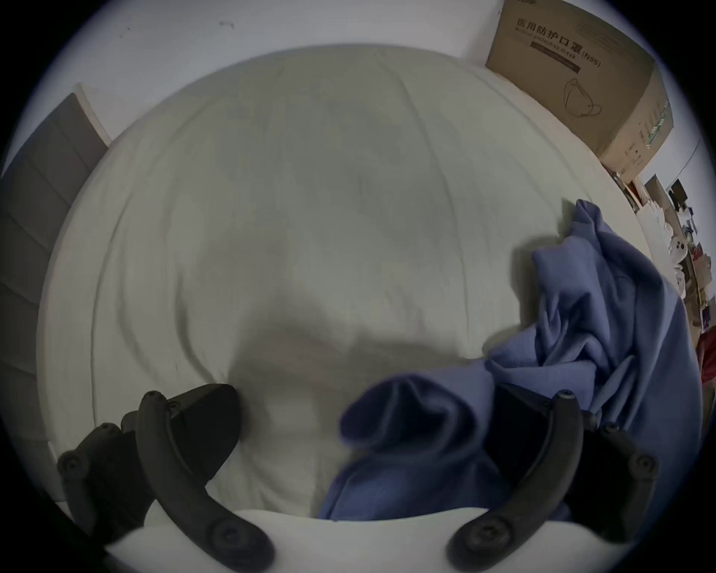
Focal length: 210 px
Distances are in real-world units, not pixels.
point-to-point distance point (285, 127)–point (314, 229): 10.9 centimetres.
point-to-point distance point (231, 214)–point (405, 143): 11.8 centimetres.
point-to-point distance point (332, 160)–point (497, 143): 14.7 centimetres.
